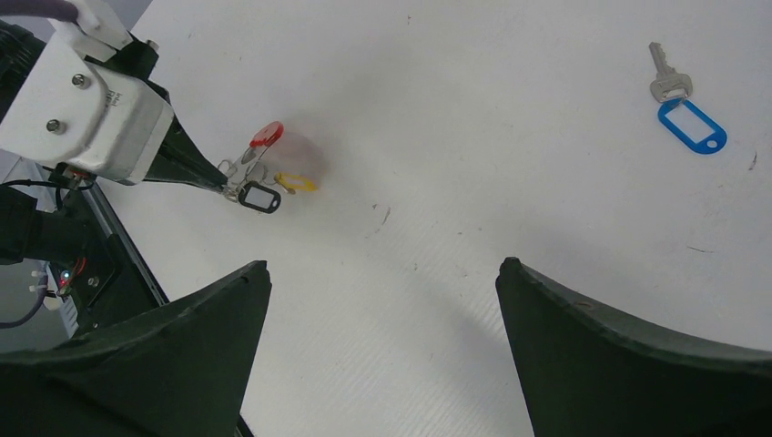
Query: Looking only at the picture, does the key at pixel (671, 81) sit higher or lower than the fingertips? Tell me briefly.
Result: The key at pixel (671, 81) is higher in the picture.
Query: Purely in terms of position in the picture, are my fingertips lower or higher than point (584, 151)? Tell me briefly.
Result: The fingertips are lower in the picture.
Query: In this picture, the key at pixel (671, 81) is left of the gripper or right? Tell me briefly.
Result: Right!
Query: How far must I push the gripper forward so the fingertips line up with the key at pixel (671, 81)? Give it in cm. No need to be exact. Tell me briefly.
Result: About 18 centimeters.
